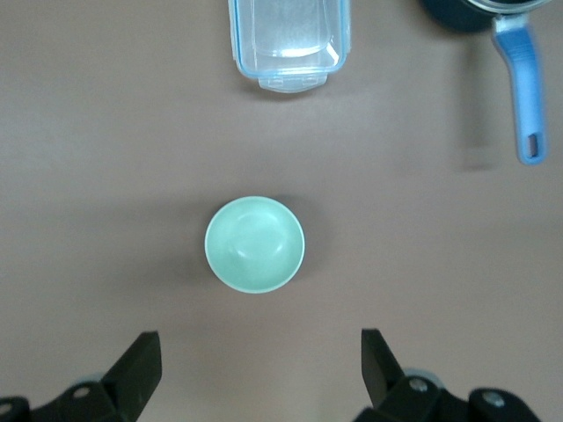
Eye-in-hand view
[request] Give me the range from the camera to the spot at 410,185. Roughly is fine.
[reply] It's roughly 49 cm from the lens.
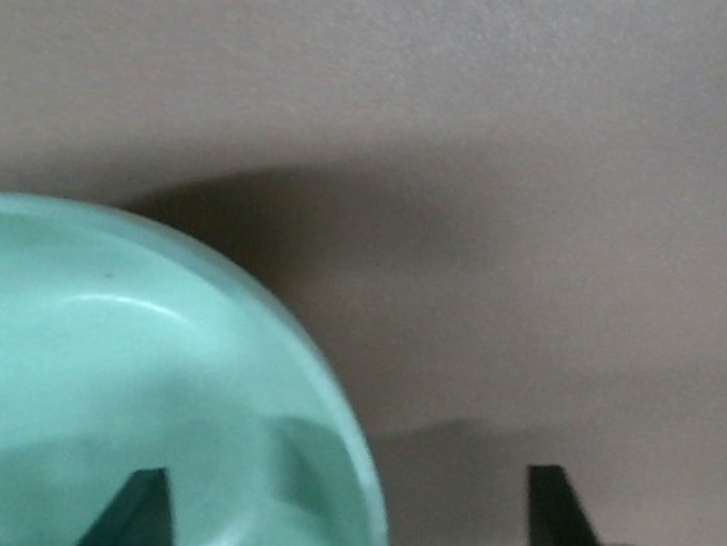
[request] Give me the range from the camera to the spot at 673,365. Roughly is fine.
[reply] It's roughly 17 cm from the lens.
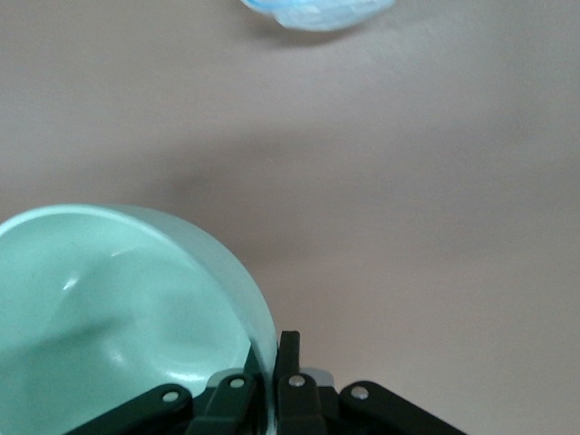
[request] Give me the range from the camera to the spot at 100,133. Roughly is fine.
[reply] It's roughly 35 cm from the lens.
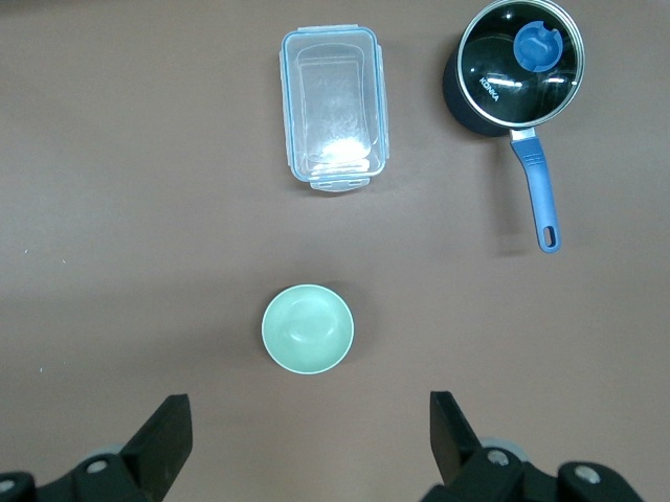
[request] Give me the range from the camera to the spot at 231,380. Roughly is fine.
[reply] It's roughly 64 cm from the lens.
